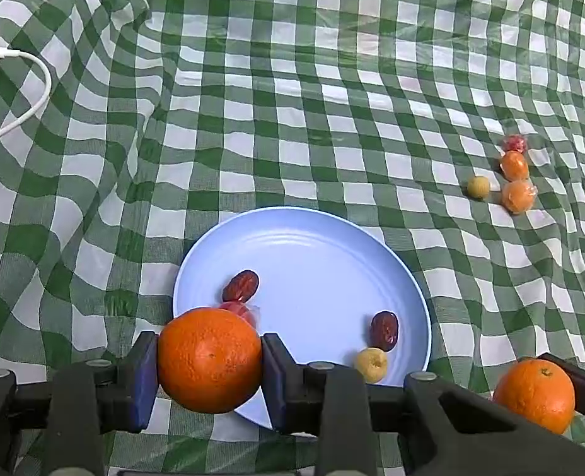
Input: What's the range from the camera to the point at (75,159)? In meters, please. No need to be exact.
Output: 0.32 m
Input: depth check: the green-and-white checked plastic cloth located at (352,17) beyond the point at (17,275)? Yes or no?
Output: yes
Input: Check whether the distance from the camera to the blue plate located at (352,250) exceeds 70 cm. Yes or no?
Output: no
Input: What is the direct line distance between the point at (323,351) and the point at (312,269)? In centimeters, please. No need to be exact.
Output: 7 cm
